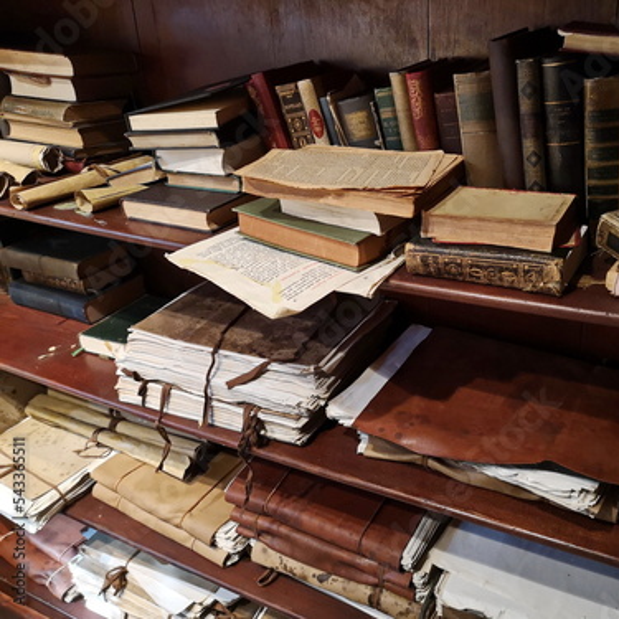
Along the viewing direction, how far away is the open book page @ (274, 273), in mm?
About 952 millimetres.
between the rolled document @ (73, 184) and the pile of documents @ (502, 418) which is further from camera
The rolled document is farther.
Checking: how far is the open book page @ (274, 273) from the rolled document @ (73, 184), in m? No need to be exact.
Looks like 0.44 metres.
